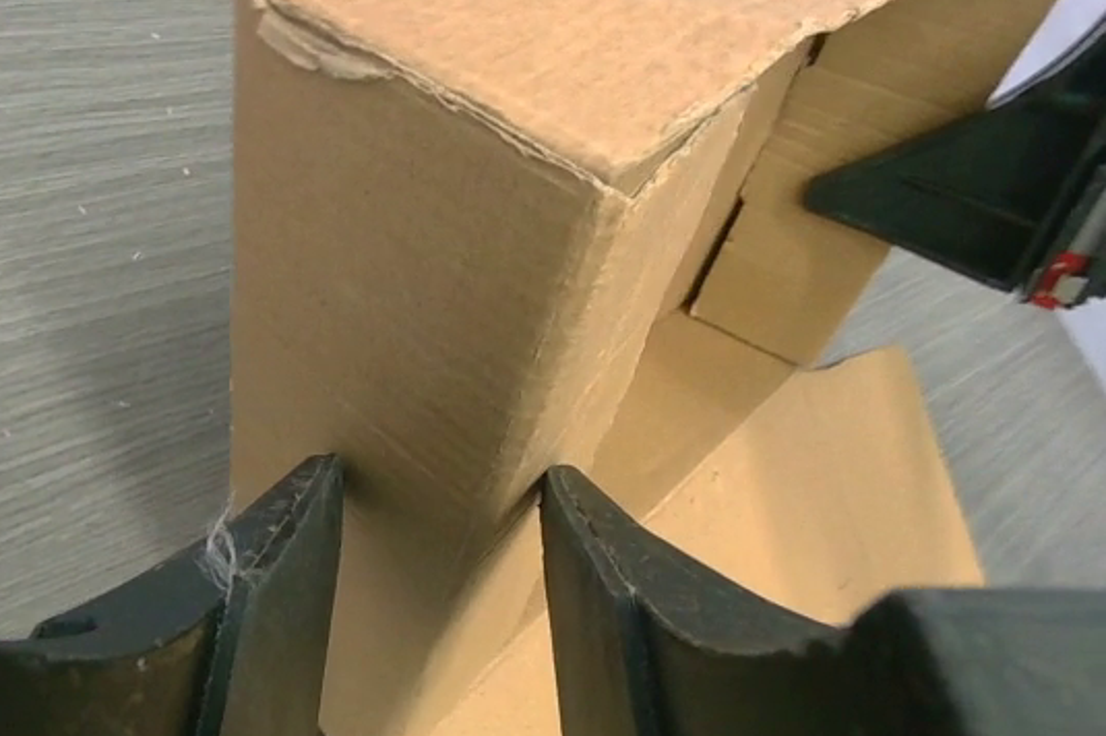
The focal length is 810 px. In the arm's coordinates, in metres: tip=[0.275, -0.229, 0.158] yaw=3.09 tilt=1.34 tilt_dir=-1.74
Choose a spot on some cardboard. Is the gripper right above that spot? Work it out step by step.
Cardboard: at (530, 145)
Spot straight below the gripper: (433, 470)
Gap right in the image ≈ -0.022 m (measured in the arm's xy plane; from this camera angle, the point appears right of the landing spot)
Gap up in the image ≈ 0.016 m
Image right, in the arm's axes = (cos(yaw), sin(yaw)) = (cos(3.09), sin(3.09)) = (-0.999, 0.052)
Image up, in the arm's axes = (-sin(yaw), cos(yaw)) = (-0.052, -0.999)
Move = gap right × image right + gap up × image up = -0.022 × (-0.999, 0.052) + 0.016 × (-0.052, -0.999) = (0.021, -0.017) m
Target = tip + move = (0.275, -0.229) + (0.021, -0.017) = (0.296, -0.246) m
Distance to move = √(0.021² + (-0.017)²) = 0.027 m
Lined up (within 0.02 m)? 0.027 ≥ 0.02, so no
